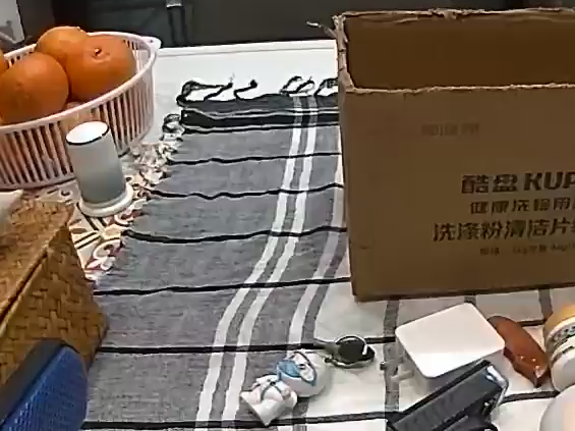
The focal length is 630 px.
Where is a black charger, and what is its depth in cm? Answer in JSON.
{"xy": [445, 419], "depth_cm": 29.6}
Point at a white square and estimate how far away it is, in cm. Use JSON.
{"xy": [450, 340], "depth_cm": 34.7}
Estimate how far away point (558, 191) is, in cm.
36.1
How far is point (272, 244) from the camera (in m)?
0.465
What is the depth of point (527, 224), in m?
0.374
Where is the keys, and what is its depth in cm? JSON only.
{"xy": [348, 351], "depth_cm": 36.4}
